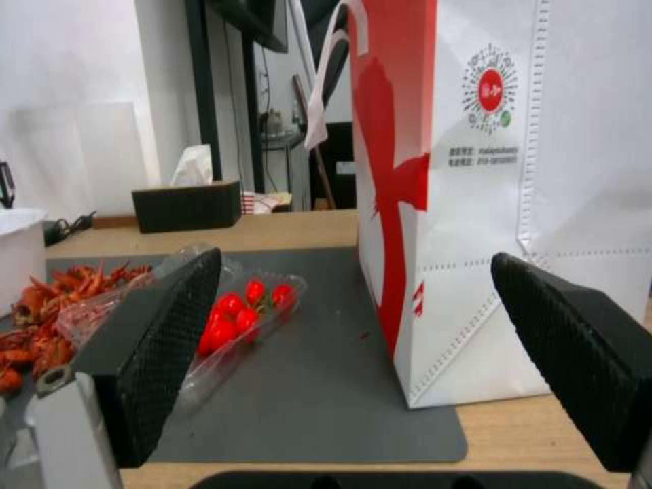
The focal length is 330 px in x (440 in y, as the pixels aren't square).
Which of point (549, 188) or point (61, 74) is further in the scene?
point (61, 74)

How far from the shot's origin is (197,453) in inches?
10.30

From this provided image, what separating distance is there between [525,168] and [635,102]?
0.08 m

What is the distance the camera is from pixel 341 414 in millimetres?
287

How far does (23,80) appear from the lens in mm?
831

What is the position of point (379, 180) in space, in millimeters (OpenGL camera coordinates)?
(49, 47, -315)

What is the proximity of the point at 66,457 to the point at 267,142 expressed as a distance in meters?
1.89

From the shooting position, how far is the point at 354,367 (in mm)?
336

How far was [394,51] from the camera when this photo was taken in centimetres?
25.7

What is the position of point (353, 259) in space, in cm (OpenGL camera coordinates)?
(4.3, -1.9, -56.0)

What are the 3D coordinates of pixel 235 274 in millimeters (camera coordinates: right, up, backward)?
(-143, -33, -504)

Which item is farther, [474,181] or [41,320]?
[41,320]

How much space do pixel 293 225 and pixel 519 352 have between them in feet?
1.78

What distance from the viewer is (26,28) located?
80.0 centimetres

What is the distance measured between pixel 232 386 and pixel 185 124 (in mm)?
832

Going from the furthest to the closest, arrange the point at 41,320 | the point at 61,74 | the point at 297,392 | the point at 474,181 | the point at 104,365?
the point at 61,74
the point at 41,320
the point at 297,392
the point at 474,181
the point at 104,365

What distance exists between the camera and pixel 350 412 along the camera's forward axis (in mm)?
287

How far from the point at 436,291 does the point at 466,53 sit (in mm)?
129

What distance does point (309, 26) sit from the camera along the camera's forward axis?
124.6cm

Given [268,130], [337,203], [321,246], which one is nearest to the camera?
[321,246]

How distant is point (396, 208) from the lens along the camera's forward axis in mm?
280

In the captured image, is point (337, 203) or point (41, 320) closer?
point (41, 320)

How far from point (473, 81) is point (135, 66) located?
33.48 inches
